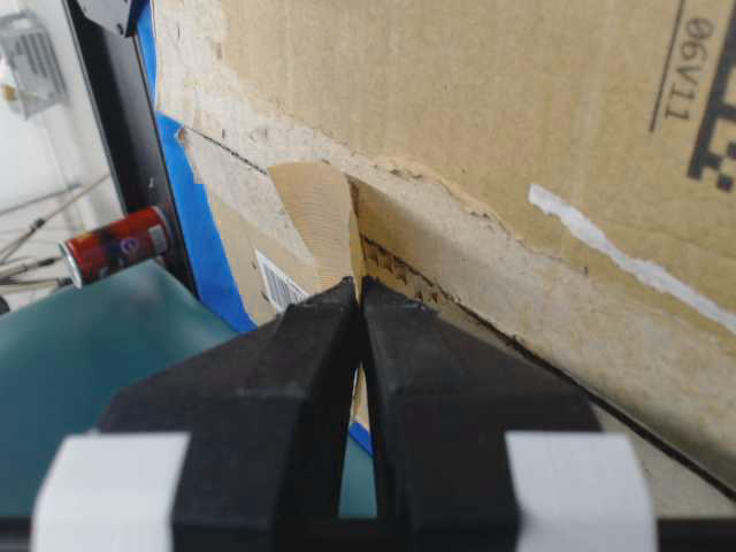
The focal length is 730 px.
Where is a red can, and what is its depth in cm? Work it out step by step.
Pixel: (98, 253)
Edges: (69, 265), (166, 225)
Span in the image = sqrt((166 - 69)**2 + (265 - 225)**2) = 105 px
Physical span ~ 11.1 cm
Distance = focal length * physical span / span in the image = 730 * 11.1 / 105 = 77.2 cm
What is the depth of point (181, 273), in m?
0.823
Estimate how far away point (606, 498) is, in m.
0.063
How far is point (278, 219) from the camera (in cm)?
22.8
